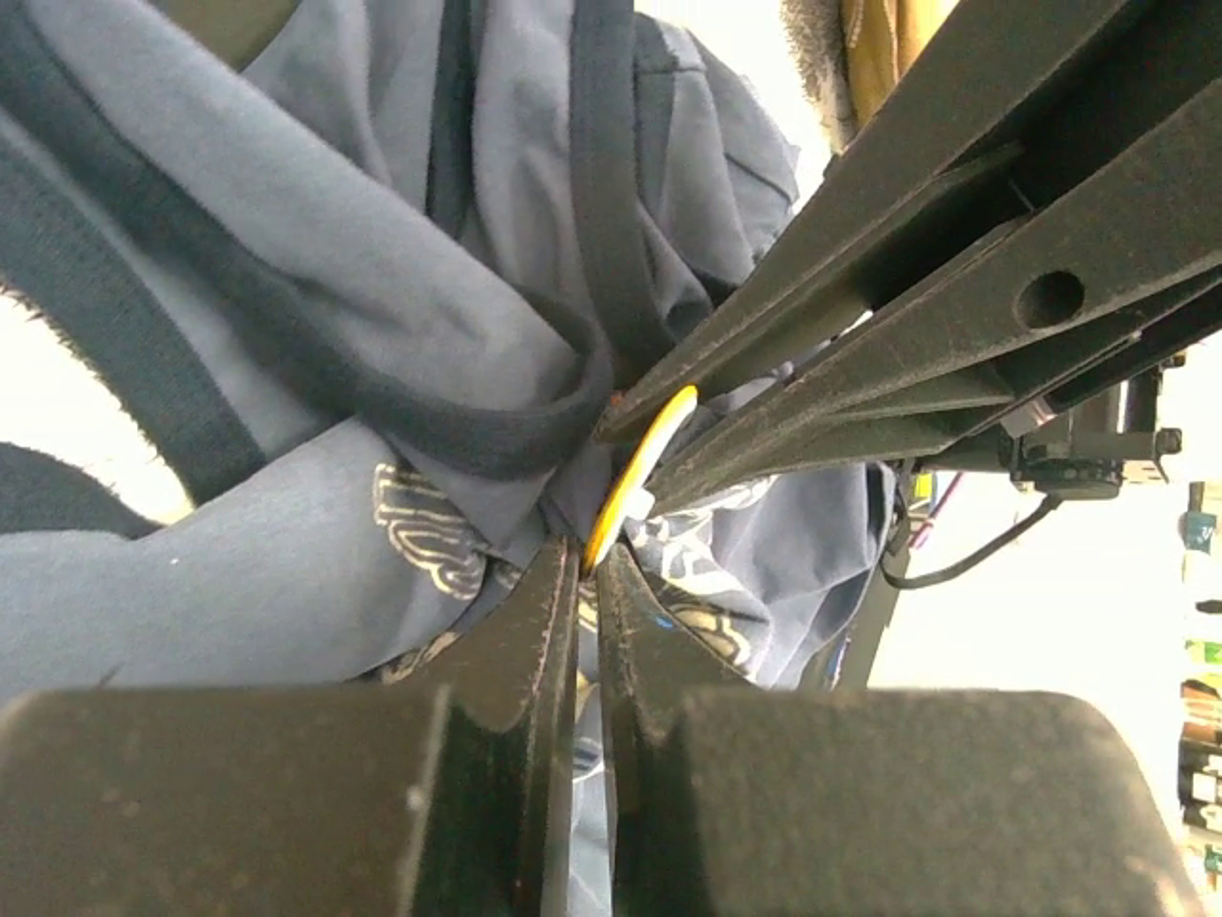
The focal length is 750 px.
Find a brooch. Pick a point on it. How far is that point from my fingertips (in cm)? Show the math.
Where the fingertips would meet: at (589, 556), depth ≈ 14.9 cm
Brooch: at (646, 459), depth ≈ 14.3 cm
Ahead = object depth − fingertip depth = 14.3 − 14.9 = -0.6 cm
Right of the fingertips ≈ 1.1 cm
Down from the fingertips ≈ -1.9 cm
Straight-line distance = √(ahead² + right² + down²) = √((-0.6)² + 1.1² + (-1.9)²) = 2.3 cm
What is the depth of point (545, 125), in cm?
18.9
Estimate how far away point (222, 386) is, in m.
0.149
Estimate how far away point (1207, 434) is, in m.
0.387
